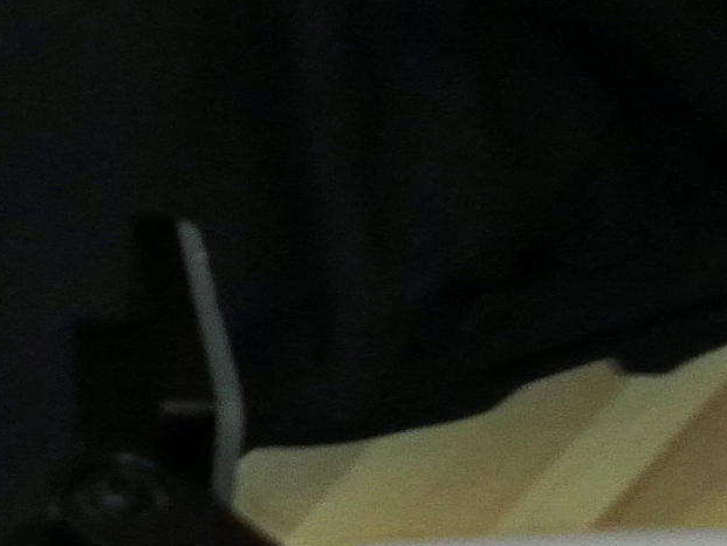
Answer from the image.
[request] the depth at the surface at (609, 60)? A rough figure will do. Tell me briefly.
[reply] Roughly 0.34 metres.
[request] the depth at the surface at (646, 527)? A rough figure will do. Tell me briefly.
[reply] Roughly 0.44 metres.
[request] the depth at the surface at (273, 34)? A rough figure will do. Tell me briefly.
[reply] Roughly 0.30 metres.
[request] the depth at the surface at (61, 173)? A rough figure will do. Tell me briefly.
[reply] Roughly 0.29 metres.
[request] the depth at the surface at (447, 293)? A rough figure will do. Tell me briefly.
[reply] Roughly 0.34 metres.
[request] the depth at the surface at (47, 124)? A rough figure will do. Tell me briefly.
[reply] Roughly 0.29 metres.
